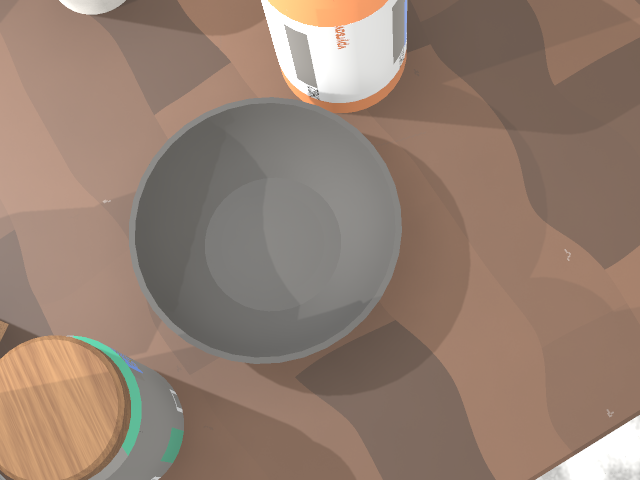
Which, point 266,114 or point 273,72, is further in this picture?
point 273,72

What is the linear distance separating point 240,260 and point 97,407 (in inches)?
5.58

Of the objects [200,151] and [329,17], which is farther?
[200,151]

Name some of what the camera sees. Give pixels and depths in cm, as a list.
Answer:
- jar [84,413]: 41.8 cm

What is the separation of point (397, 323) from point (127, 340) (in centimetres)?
13.5

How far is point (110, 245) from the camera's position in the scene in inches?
21.70

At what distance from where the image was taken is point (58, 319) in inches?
21.42

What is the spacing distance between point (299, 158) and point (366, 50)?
0.252ft

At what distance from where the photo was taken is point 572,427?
0.513 metres

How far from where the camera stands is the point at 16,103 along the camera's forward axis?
0.573m

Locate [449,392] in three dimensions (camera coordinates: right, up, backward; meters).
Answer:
(0.063, -0.074, -0.521)

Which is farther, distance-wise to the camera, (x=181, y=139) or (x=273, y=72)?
(x=273, y=72)

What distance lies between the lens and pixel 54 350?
424 mm

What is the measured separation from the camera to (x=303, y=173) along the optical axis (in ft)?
1.787

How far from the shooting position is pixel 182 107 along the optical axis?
0.566 m

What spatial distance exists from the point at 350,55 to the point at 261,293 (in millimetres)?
128

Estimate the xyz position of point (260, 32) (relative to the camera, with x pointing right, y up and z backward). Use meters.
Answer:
(-0.032, 0.111, -0.573)

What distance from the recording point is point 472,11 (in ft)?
1.858
